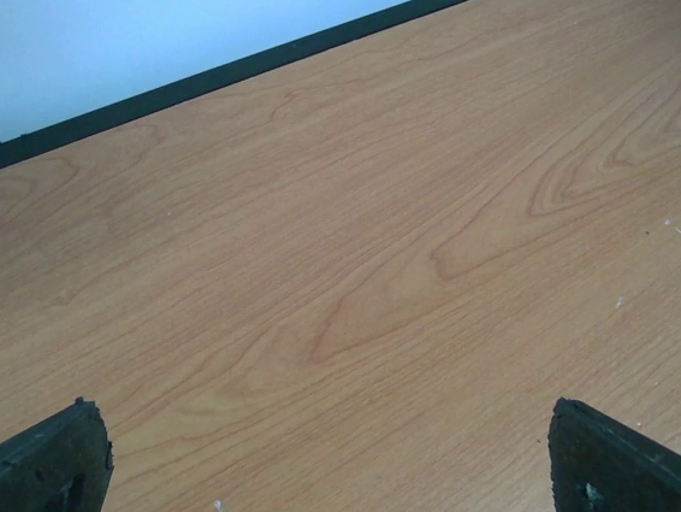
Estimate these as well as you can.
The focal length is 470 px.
point column 422, row 260 range from camera (millimetres):
329
depth to point column 280, row 399 (millimetres):
278
point column 634, row 223 range from camera (millimetres):
373
camera-nearest of point column 560, row 210 and point column 161, row 472:
point column 161, row 472
